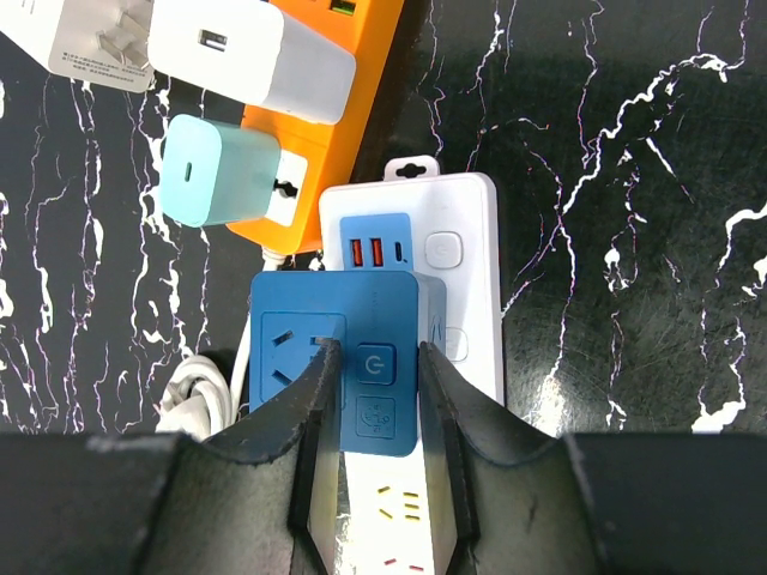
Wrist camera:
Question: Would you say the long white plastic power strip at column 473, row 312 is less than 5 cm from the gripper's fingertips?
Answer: no

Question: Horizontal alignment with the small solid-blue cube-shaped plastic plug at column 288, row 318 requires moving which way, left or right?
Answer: left

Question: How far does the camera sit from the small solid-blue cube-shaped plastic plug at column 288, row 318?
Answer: 15.5 cm

